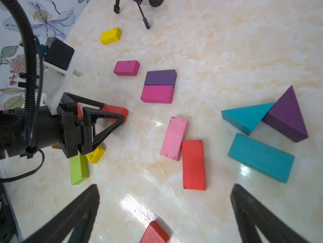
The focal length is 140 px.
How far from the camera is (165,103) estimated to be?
24.9 cm

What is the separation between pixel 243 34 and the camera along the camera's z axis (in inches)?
8.97

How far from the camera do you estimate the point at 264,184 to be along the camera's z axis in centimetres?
16.2

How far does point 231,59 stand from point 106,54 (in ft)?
1.067

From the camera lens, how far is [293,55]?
0.187 meters

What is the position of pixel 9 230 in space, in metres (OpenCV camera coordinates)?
(-0.340, 0.228, 0.320)

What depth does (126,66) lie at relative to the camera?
1.006 feet

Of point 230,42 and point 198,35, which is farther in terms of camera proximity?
point 198,35

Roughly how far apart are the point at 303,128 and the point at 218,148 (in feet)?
0.301

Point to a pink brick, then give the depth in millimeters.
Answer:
(174, 139), 210 millimeters

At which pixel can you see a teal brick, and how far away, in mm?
[262,157], 158 mm

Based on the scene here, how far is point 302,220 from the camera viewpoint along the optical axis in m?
0.142

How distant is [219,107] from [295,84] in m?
0.098

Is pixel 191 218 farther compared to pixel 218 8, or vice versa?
pixel 218 8

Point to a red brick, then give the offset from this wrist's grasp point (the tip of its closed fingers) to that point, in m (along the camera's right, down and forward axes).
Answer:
[194,165], offset (0.043, 0.008, 0.090)

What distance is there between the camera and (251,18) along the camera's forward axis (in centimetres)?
22.9

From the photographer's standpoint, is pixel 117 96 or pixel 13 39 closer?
pixel 117 96

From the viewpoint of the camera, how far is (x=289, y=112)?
14.7cm

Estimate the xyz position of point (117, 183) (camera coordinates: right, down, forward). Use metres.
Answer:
(-0.078, 0.102, 0.246)

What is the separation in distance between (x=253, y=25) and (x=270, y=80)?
0.104 m
